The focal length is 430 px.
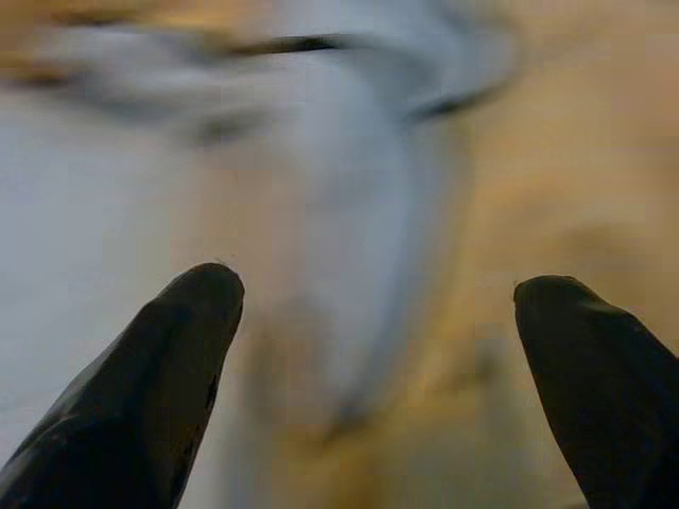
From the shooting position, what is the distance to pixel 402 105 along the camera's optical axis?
162 mm

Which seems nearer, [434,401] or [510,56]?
[434,401]

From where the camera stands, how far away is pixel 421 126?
0.162 m

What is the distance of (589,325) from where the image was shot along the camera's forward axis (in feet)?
0.245

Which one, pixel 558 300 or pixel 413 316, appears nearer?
pixel 558 300

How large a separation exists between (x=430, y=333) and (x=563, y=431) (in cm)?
5.7

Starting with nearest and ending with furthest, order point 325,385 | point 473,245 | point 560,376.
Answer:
1. point 560,376
2. point 325,385
3. point 473,245

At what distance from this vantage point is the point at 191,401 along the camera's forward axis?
0.247 feet

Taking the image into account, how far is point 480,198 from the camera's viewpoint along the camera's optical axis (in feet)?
0.511

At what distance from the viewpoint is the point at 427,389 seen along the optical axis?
0.424ft

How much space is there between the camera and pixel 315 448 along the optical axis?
11.8cm

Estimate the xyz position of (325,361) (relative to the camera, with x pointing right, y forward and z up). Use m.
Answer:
(-0.006, 0.125, -0.030)

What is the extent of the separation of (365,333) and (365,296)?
12 millimetres

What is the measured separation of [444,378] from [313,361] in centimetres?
4.0

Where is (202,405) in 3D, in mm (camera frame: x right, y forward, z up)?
(-27, 80, -28)

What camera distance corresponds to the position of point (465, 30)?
16.3 cm

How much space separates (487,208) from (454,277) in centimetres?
3.0

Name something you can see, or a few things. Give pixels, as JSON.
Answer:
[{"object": "blanket", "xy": [366, 202]}]
